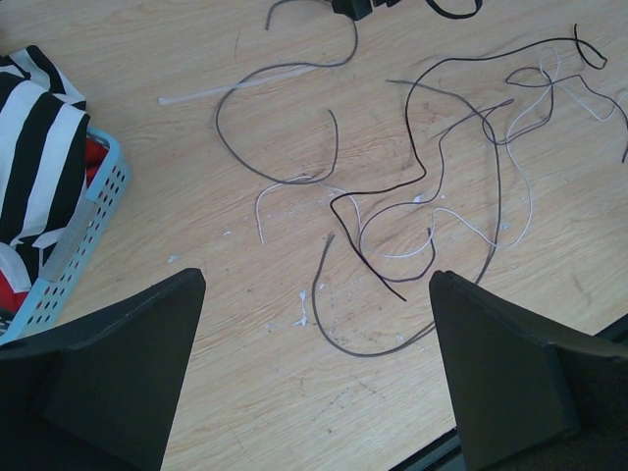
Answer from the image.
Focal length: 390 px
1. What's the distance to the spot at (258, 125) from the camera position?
Approx. 48 centimeters.
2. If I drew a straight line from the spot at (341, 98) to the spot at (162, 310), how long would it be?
Approx. 44 centimeters.
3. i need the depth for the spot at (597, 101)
Approx. 53 centimeters.
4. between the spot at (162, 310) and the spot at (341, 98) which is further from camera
The spot at (341, 98).
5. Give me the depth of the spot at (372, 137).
Approx. 49 centimeters.
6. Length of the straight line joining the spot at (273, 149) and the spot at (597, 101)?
Approx. 46 centimeters.
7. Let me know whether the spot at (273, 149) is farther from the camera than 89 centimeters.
Nope.
